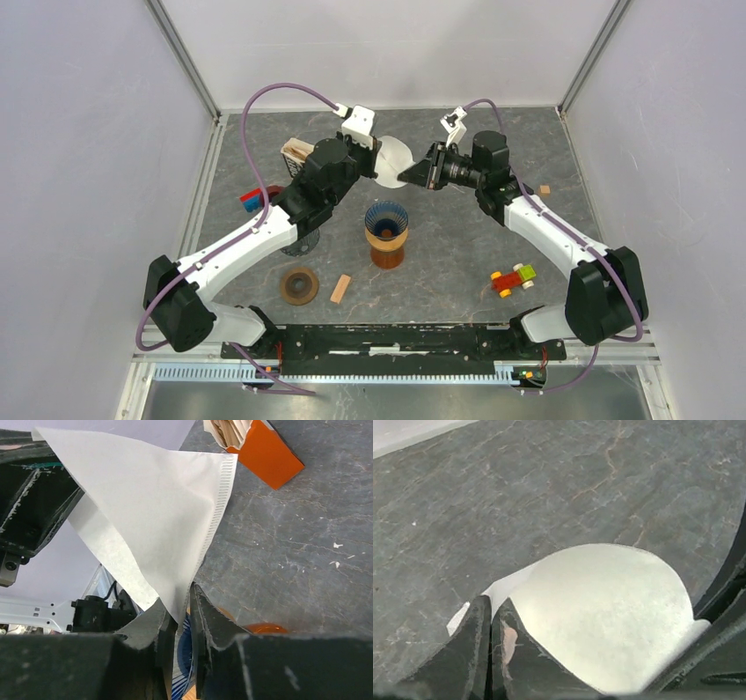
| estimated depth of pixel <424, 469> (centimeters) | 56.1 |
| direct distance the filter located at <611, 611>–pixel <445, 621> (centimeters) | 32.2 |
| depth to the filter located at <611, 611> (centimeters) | 17.2 |
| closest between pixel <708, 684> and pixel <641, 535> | pixel <708, 684> |
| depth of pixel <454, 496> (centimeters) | 54.5 |
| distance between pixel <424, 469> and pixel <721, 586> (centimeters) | 45.8 |
